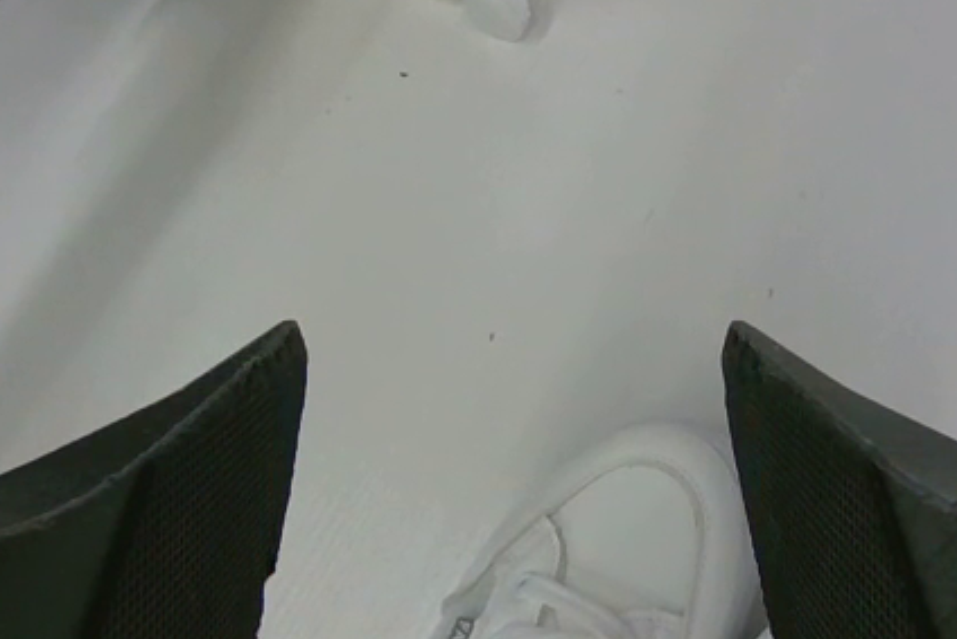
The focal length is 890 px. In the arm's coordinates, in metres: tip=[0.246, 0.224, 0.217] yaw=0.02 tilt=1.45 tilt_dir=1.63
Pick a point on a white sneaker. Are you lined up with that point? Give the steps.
White sneaker: at (608, 604)
Where the gripper would land if lowered straight down: (667, 549)
Offset right in the image ≈ -0.019 m
Offset up in the image ≈ -0.016 m
Image right, in the arm's axes = (cos(yaw), sin(yaw)) = (cos(0.02), sin(0.02)) = (1.000, 0.020)
Image up, in the arm's axes = (-sin(yaw), cos(yaw)) = (-0.020, 1.000)
Move = offset right × image right + offset up × image up = -0.019 × (1.000, 0.020) + (-0.016) × (-0.020, 1.000) = (-0.019, -0.016) m
New position = tip + move = (0.246, 0.224) + (-0.019, -0.016) = (0.227, 0.208) m
Distance to move = √((-0.019)² + (-0.016)²) = 0.025 m
Lined up (within 0.02 m)? 0.025 ≥ 0.02, so no
